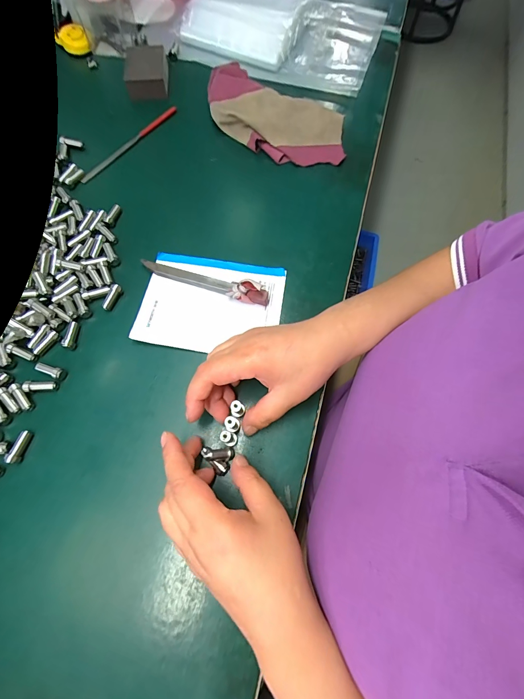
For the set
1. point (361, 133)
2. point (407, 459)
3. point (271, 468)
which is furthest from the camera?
point (361, 133)

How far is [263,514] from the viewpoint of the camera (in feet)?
0.713

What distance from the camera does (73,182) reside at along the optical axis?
0.364 meters

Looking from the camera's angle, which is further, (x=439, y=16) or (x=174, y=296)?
(x=439, y=16)

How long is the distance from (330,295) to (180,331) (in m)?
0.157

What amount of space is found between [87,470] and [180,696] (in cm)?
17.5

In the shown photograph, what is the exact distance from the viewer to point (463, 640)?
0.447 ft

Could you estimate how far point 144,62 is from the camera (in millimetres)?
413

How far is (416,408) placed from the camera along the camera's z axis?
201 mm

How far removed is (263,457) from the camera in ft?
0.897

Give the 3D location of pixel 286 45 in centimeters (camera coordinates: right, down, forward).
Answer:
(3.3, -41.2, 43.1)

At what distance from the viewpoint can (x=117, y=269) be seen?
33.7cm

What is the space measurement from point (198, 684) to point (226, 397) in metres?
0.201

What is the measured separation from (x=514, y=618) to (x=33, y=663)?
0.301 meters

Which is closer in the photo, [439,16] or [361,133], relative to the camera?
[361,133]

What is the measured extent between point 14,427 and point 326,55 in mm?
617

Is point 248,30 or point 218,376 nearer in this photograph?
point 218,376

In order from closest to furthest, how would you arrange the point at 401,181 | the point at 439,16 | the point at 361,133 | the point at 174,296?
the point at 174,296, the point at 361,133, the point at 401,181, the point at 439,16

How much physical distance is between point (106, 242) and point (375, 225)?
1568 millimetres

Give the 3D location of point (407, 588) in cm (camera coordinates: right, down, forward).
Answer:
(7.4, 12.1, 16.0)

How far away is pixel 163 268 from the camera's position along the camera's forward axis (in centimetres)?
32.7

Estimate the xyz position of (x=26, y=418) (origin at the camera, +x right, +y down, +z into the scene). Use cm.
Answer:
(-21.0, 6.2, 28.2)

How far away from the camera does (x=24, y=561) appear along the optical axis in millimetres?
246
